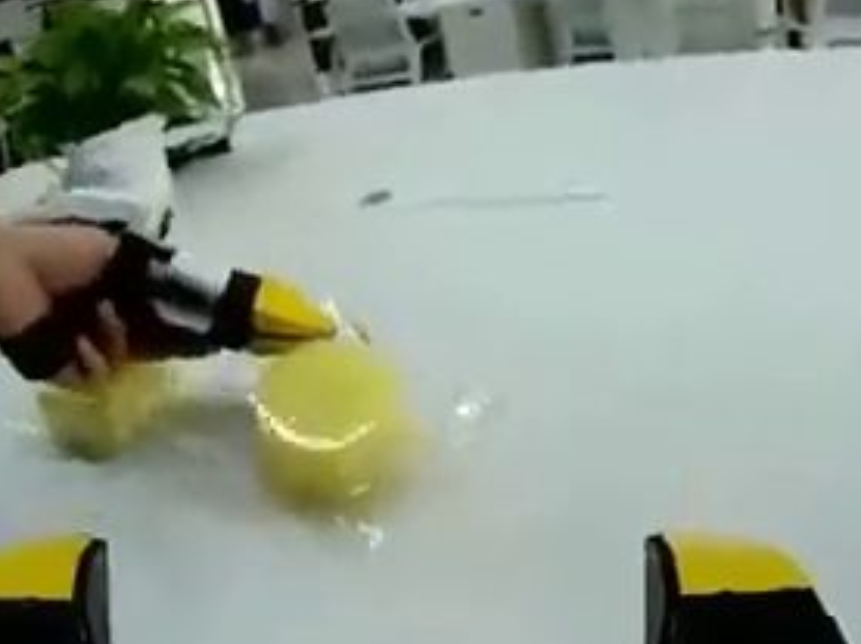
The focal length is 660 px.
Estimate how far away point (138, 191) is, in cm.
91.0
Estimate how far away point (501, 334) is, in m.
0.407
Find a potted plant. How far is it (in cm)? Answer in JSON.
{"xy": [91, 94], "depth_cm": 83.5}
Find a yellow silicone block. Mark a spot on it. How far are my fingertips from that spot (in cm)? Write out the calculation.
Where the fingertips would meet: at (429, 524), depth ≈ 12.8 cm
Yellow silicone block: at (340, 437), depth ≈ 30.7 cm
Ahead = object depth - fingertip depth = 30.7 - 12.8 = 17.9 cm
Right of the fingertips ≈ -2.8 cm
Down from the fingertips ≈ 3.2 cm
Distance = √(ahead² + right² + down²) = √(17.9² + (-2.8)² + 3.2²) = 18.4 cm
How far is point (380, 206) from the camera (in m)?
0.674
